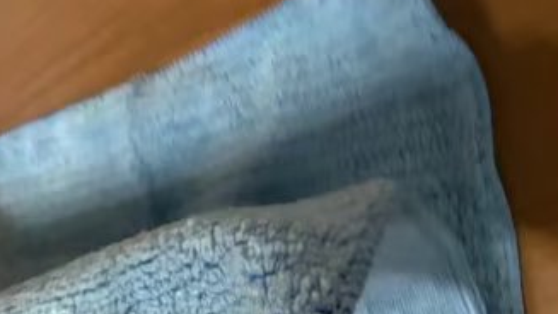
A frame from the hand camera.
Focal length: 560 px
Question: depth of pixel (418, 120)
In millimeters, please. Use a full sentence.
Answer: The distance between the lens and pixel (418, 120) is 170 mm.

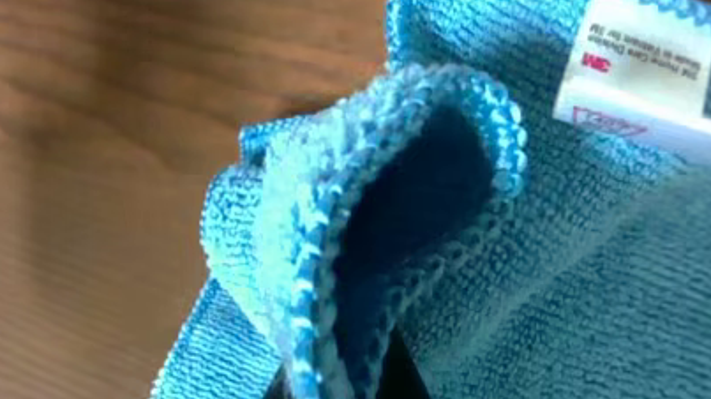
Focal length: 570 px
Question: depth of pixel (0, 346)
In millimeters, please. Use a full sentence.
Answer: The distance between the lens and pixel (0, 346) is 225 mm.

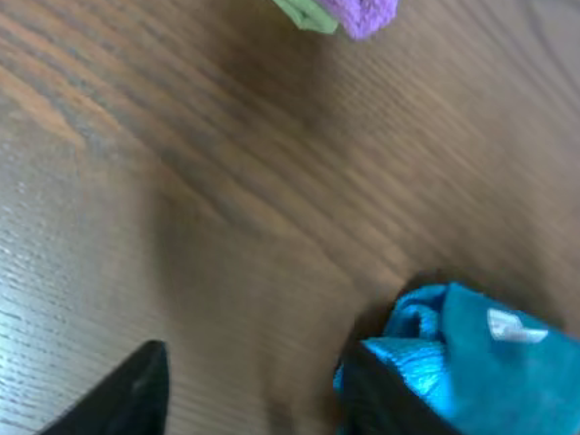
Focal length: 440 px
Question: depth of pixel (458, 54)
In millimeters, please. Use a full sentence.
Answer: The distance between the lens and pixel (458, 54) is 293 mm.

